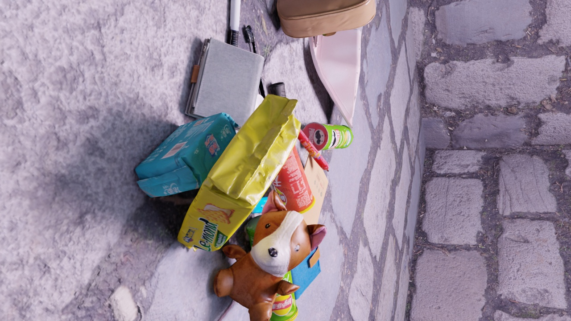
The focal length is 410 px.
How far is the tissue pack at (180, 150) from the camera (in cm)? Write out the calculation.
Edges: (148, 196), (231, 117)
True size ≈ 15.3 cm
Size in pixels = √((231 − 148)² + (196 − 117)²) = 115 px
Distance from the camera = focal length × true size / size in pixels = 410 × 15.3 / 115 = 54.5 cm
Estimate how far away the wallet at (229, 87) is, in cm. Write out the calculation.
Edges: (213, 38), (197, 118)
True size ≈ 12.7 cm
Size in pixels = √((213 − 197)² + (118 − 38)²) = 82 px
Distance from the camera = focal length × true size / size in pixels = 410 × 12.7 / 82 = 63.5 cm
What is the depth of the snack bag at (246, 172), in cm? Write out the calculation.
Edges: (292, 99), (191, 248)
True size ≈ 24.3 cm
Size in pixels = √((292 − 191)² + (248 − 99)²) = 180 px
Distance from the camera = focal length × true size / size in pixels = 410 × 24.3 / 180 = 55.4 cm
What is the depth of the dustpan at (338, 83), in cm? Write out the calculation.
Edges: (351, 29), (351, 128)
True size ≈ 27.2 cm
Size in pixels = 128 − 29 = 99 px
Distance from the camera = focal length × true size / size in pixels = 410 × 27.2 / 99 = 112.6 cm
